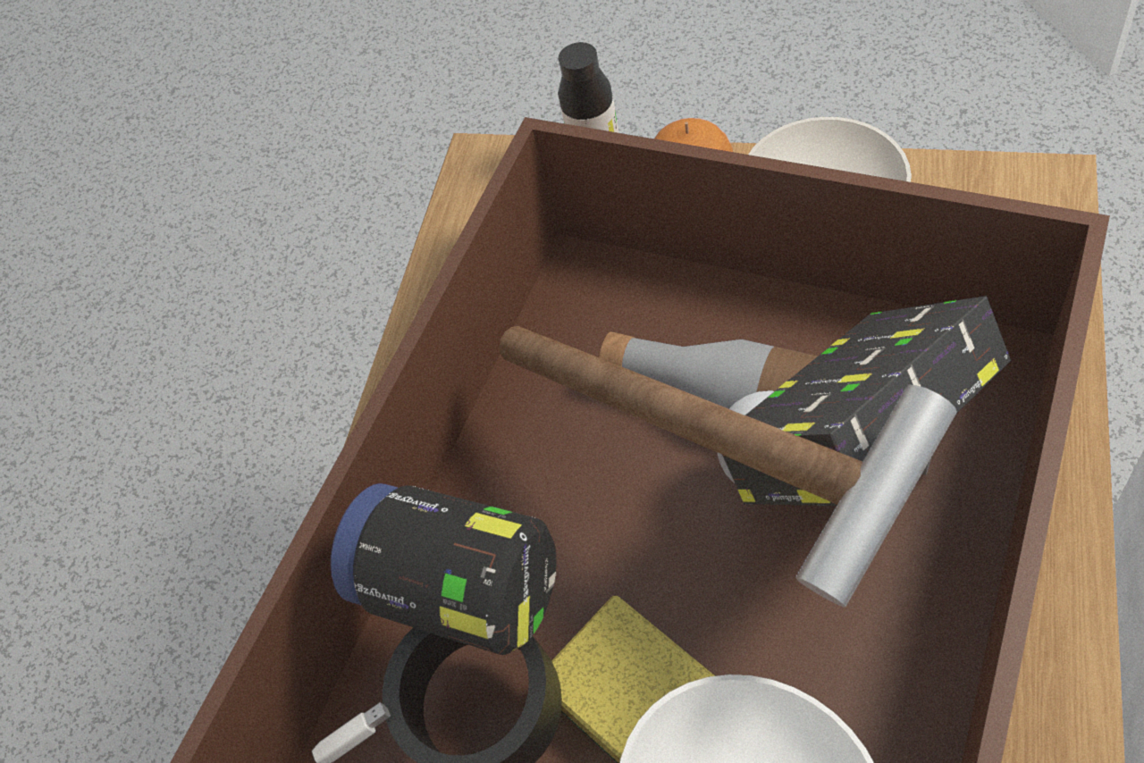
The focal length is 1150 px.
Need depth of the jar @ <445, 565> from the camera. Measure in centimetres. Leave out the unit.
60.5
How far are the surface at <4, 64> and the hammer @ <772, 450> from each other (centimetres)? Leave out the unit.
224.1
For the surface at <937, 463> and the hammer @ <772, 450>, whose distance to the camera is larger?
surface at <937, 463>
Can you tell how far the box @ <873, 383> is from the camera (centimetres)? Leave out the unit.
61.6
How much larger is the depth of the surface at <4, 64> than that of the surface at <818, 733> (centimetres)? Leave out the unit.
172.7
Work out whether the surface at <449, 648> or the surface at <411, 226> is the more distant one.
surface at <411, 226>
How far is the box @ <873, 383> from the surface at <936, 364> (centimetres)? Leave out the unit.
4.4
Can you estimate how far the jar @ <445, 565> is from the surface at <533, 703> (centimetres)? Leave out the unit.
10.0
